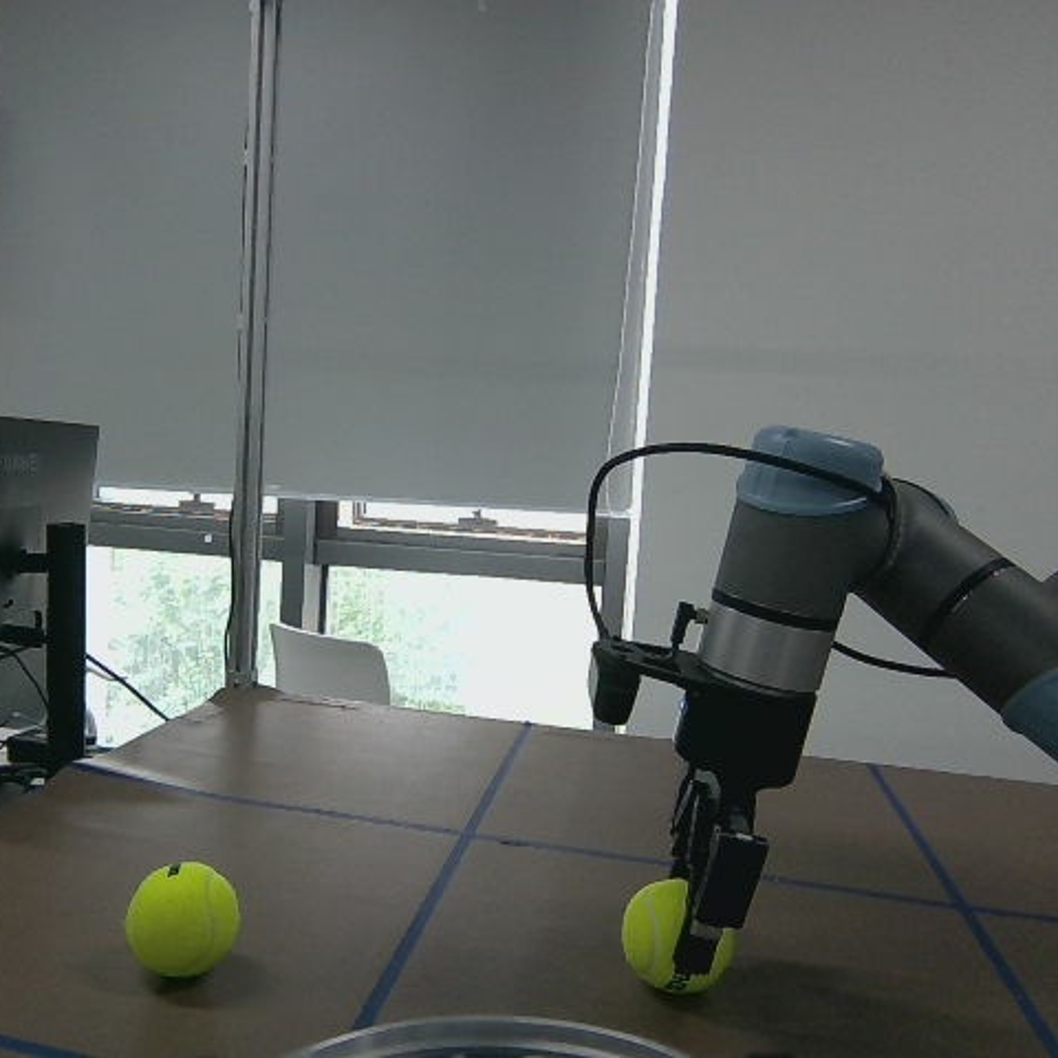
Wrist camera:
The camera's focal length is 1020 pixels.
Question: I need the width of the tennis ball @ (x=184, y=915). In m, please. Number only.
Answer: 0.068

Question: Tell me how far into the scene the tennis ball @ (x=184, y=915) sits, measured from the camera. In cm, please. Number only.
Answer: 61.6

